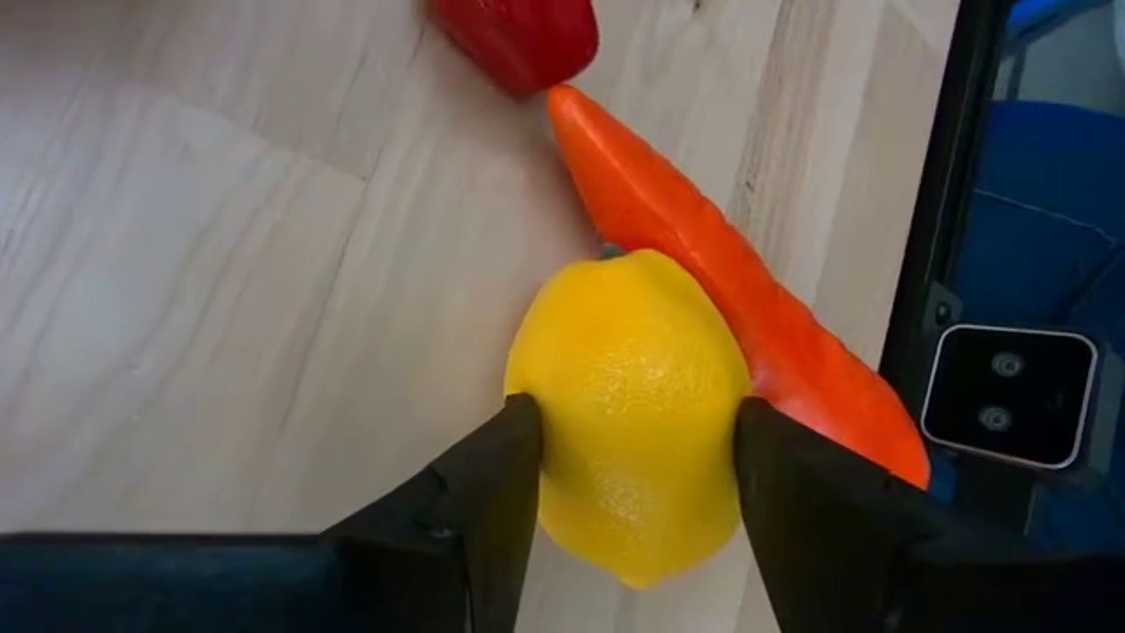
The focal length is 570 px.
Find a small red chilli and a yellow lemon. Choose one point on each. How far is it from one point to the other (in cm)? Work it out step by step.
Small red chilli: at (519, 36), depth ~ 11.2 cm
Yellow lemon: at (635, 431), depth ~ 9.8 cm
Offset in the image plane ~ 7.8 cm
Depth offset = 11.2 - 9.8 = 1.4 cm
Straight-line distance = sqrt(offset in the image plane**2 + depth offset**2) = sqrt(7.8**2 + 1.4**2) = 7.9 cm
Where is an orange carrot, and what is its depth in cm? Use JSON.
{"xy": [739, 301], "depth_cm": 12.8}
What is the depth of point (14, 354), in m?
0.090
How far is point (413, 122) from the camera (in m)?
0.119
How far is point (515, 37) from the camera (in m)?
0.113
